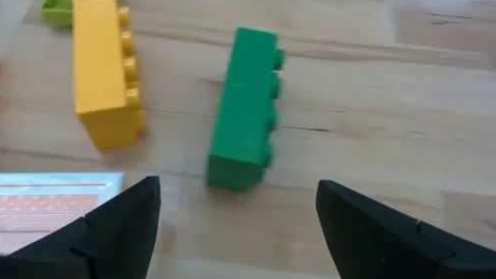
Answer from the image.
The side of the image the pink-backed card seen at (20, 212) must move toward to reach the dark green brick seen at (244, 110) is the right.
To place the yellow brick seen at (105, 70) at the pink-backed card seen at (20, 212), the robot would have to move it horizontally to the left in the image.
Vertical direction in the photo, the pink-backed card seen at (20, 212) to the yellow brick seen at (105, 70): up.
Along the image's vertical axis, the dark green brick seen at (244, 110) is displaced from the pink-backed card seen at (20, 212) in this direction: up.
